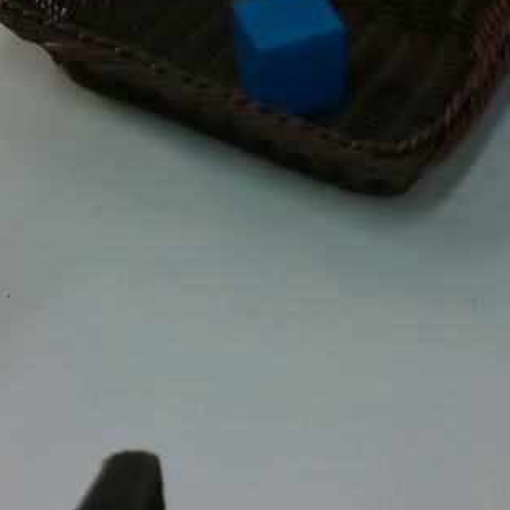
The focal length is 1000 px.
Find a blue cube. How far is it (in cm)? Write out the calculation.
Pixel: (290, 33)
Edges: (235, 61), (346, 39)
Apparent size = √((346 − 235)² + (61 − 39)²) = 113 px
True size ≈ 6.5 cm
Distance from the camera = focal length × true size / apparent size = 1000 × 6.5 / 113 = 57.5 cm
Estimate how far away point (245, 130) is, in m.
0.54
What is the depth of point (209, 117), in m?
0.54
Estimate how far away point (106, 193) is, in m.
0.55
